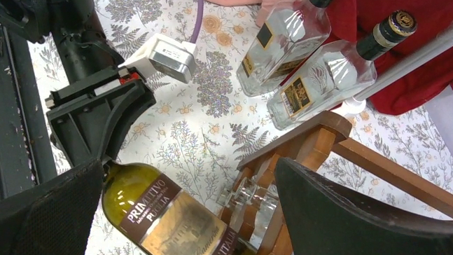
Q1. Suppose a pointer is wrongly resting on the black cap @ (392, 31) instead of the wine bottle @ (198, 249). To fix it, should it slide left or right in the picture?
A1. Left

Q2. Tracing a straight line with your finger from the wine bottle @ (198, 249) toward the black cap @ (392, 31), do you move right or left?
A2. Right

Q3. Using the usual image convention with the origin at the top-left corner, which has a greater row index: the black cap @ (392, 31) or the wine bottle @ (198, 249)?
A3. The wine bottle

